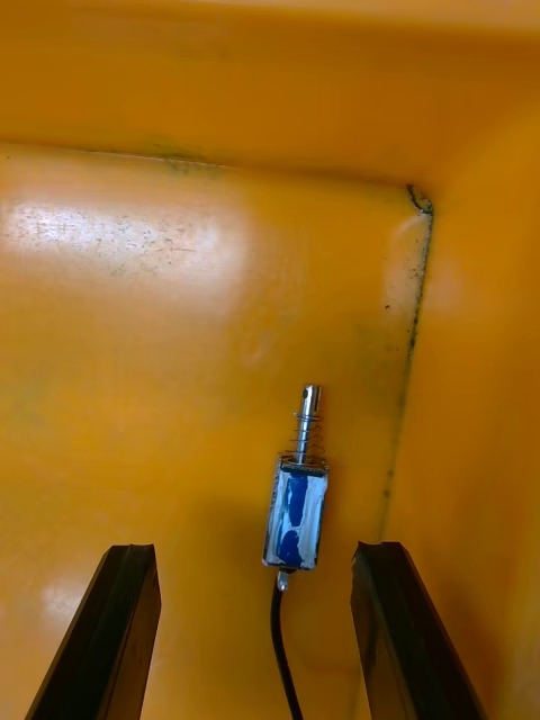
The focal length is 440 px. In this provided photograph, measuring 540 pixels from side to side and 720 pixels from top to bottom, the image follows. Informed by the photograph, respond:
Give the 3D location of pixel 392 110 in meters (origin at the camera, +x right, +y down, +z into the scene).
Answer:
(0.029, -0.052, 0.095)

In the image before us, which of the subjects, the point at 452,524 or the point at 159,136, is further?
the point at 159,136

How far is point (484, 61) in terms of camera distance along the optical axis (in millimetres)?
76

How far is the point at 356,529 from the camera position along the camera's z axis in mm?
141

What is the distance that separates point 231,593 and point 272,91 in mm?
146

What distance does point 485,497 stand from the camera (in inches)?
3.59

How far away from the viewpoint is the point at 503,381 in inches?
3.56

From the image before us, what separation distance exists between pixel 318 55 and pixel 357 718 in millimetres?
187

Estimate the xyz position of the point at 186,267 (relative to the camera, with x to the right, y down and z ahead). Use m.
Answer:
(-0.023, -0.026, 0.140)

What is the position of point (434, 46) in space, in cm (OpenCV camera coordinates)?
(3.0, -5.2, 7.5)

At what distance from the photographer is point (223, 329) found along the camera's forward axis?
140 millimetres

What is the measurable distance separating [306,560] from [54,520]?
0.279 ft

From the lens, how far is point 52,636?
0.491 feet

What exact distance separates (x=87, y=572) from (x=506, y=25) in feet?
0.58

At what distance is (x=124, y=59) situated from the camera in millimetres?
91

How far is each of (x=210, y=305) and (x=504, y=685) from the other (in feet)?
0.37

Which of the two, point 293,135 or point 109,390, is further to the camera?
point 109,390

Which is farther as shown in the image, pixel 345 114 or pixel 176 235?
pixel 176 235

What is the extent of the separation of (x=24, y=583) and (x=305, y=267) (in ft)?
0.47

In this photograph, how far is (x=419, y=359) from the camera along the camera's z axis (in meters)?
0.13

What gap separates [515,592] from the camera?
7.9 centimetres

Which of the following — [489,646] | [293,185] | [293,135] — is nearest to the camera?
[489,646]

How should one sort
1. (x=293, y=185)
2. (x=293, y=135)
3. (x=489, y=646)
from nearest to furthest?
(x=489, y=646)
(x=293, y=135)
(x=293, y=185)
